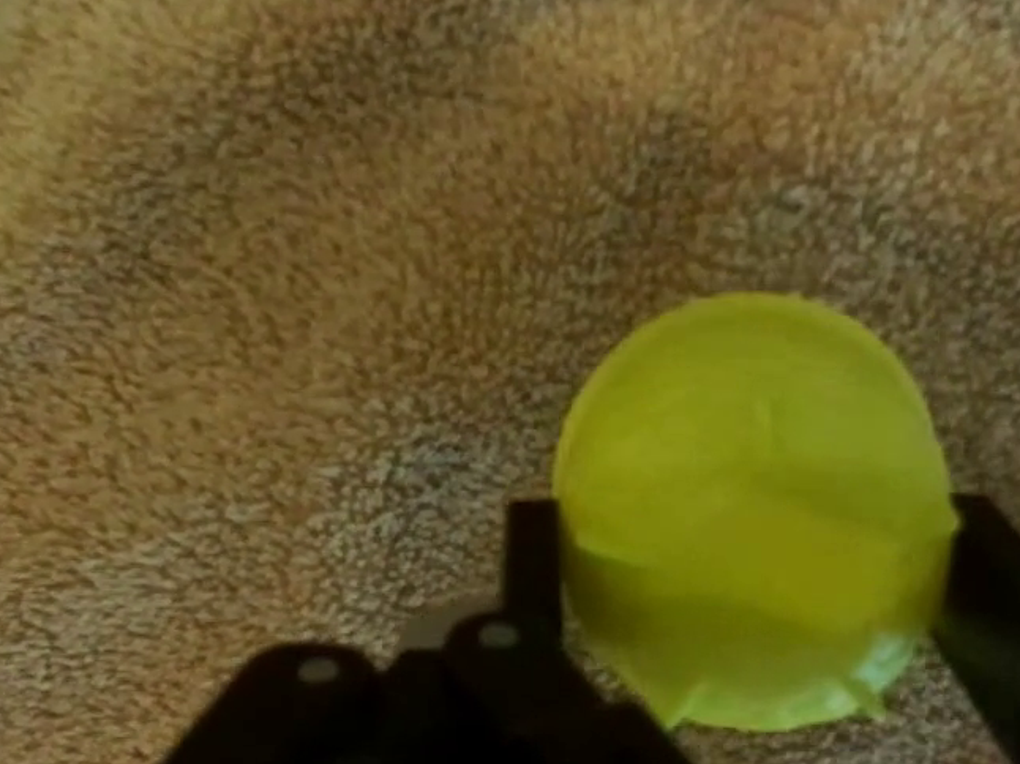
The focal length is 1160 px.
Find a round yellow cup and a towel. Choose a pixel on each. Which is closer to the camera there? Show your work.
Round yellow cup: pixel (747, 456), depth ≈ 14.3 cm
Towel: pixel (382, 101), depth ≈ 17.4 cm
Comparison: 14.3 < 17.4
Answer: round yellow cup
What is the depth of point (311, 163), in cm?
17.9
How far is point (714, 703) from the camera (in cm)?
14.9
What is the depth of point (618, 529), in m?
0.147
